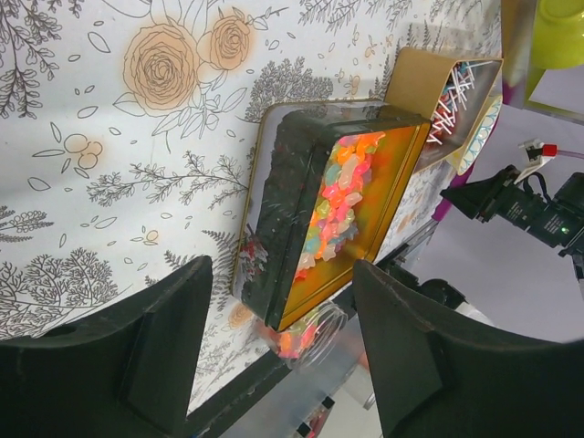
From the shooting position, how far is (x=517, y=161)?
2.413 ft

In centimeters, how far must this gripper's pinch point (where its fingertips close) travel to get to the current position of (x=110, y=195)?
9.4

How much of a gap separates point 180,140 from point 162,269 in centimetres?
8.6

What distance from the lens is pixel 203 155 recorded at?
0.684 ft

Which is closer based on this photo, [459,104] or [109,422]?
[109,422]

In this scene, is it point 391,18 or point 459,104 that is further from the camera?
point 459,104

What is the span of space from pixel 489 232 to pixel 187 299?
88.0 cm

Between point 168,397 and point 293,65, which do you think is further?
point 293,65

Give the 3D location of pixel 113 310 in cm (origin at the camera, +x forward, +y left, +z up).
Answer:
(8.8, 4.2, -2.2)

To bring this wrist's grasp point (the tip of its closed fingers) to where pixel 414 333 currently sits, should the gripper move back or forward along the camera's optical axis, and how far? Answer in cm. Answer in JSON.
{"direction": "back", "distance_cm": 7.0}

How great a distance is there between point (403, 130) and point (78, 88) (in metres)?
0.274

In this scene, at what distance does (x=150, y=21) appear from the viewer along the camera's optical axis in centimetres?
14.9

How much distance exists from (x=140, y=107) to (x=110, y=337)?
0.128 m

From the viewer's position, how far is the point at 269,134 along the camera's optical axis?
0.753ft

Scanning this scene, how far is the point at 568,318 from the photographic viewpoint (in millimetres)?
778

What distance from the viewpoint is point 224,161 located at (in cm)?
22.4

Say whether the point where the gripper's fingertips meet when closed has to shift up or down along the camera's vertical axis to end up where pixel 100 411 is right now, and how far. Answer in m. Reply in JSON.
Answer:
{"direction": "down", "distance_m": 0.016}

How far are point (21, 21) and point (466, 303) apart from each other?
0.671 meters

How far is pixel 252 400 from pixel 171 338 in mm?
449

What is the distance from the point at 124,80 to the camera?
15.3 cm

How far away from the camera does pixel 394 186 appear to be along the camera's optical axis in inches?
14.36

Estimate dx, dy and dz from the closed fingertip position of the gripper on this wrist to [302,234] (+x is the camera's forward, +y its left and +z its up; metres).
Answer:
(0.085, -0.013, 0.010)

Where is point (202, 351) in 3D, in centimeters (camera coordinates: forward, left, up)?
(32.2, 7.5, -11.7)

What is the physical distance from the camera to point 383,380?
10.3cm

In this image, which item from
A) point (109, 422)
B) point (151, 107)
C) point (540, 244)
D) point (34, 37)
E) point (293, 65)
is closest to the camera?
point (109, 422)

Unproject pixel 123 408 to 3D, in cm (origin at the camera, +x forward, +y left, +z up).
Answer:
(7.0, 3.2, -3.7)

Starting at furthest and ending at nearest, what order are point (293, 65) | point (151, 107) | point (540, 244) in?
1. point (540, 244)
2. point (293, 65)
3. point (151, 107)
